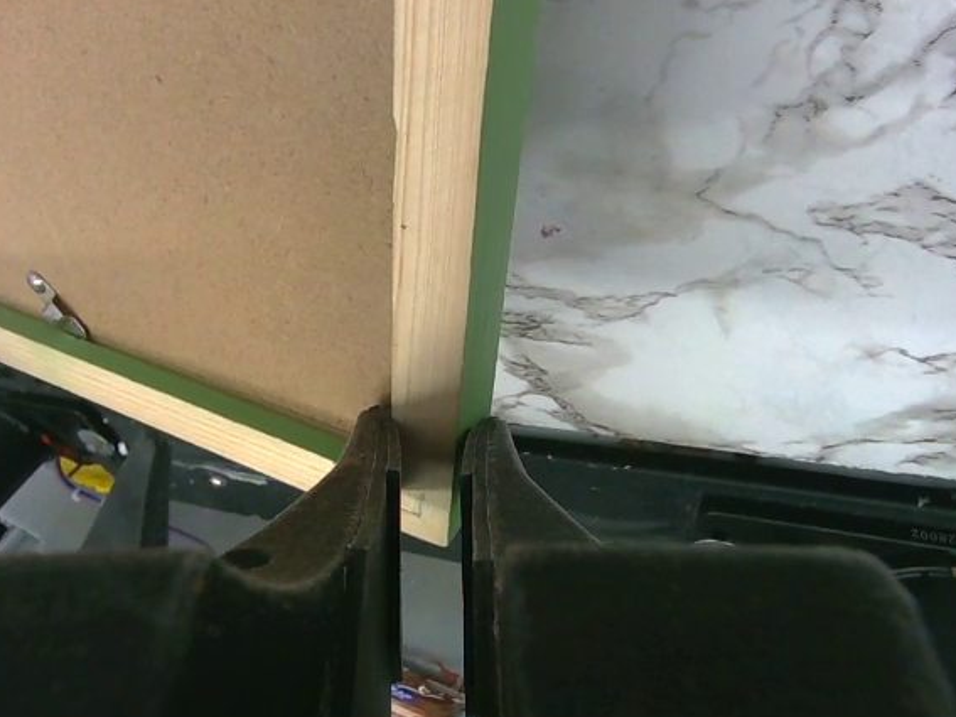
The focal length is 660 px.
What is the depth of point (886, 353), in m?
0.21
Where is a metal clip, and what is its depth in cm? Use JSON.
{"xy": [58, 316], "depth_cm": 18.5}
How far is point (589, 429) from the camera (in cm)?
29.2
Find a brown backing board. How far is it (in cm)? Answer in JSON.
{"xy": [159, 108], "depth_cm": 13.8}
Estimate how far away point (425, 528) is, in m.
0.15
